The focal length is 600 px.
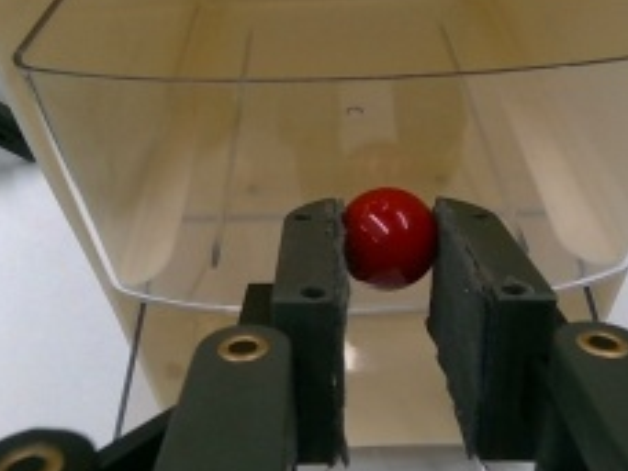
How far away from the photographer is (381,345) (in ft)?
0.767

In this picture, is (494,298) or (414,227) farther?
(414,227)

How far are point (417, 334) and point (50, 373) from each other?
0.150 meters

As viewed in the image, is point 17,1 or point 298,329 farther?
point 17,1

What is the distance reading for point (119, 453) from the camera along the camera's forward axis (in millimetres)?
66

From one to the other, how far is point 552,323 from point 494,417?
0.049 ft

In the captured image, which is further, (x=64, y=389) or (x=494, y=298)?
(x=64, y=389)

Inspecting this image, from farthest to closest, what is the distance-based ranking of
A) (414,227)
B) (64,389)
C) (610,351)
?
1. (64,389)
2. (414,227)
3. (610,351)

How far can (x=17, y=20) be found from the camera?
10.7 centimetres

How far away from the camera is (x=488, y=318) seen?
7.5cm

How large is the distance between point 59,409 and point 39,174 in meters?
0.159

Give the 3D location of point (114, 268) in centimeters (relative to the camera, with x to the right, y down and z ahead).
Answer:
(-4.7, 0.8, 14.2)

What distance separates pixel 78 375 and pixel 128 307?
0.372ft

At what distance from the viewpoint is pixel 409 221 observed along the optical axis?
0.101m

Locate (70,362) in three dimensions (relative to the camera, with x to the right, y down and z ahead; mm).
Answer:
(-101, 53, 256)

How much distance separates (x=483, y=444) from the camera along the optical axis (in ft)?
0.264

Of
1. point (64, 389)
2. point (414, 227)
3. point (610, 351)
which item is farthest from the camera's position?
point (64, 389)

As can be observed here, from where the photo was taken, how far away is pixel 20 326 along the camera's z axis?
0.270 metres

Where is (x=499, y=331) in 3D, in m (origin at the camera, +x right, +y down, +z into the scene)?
(0.023, 0.012, 0.074)

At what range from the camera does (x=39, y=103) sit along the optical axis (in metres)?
0.107

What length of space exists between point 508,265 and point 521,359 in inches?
0.50

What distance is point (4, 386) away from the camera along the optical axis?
0.248 metres
